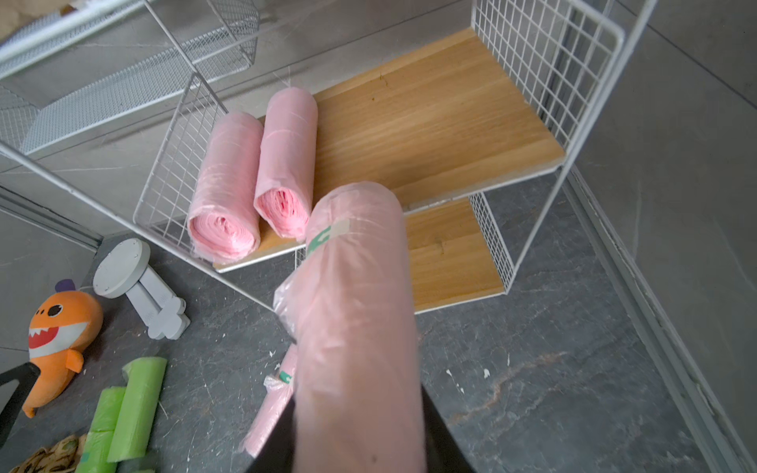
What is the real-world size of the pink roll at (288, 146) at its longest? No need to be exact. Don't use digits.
Thirteen centimetres.
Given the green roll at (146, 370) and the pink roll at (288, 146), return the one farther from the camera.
The green roll.
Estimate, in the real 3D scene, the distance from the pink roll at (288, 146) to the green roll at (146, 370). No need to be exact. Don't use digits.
Forty-eight centimetres.
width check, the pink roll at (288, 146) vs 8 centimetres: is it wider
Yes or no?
No.
